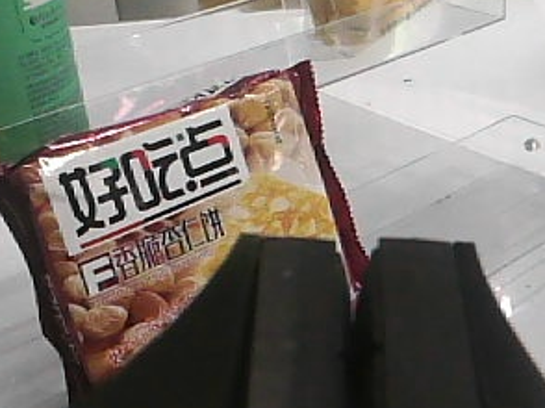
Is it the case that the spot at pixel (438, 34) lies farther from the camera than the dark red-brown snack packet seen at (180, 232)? Yep
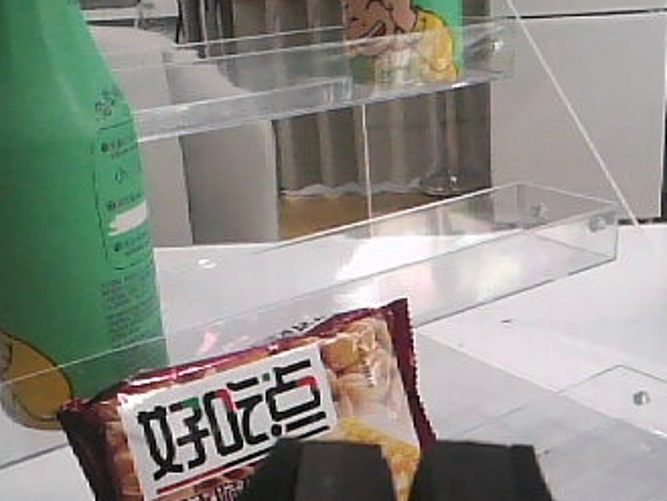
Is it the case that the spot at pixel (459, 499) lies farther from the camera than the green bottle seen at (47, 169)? Nope
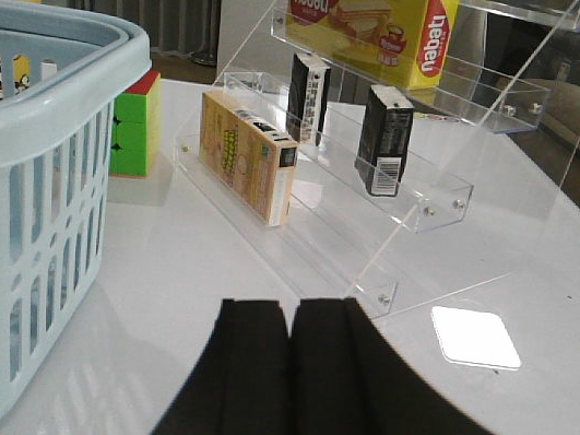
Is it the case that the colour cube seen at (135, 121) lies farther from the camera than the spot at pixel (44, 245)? Yep
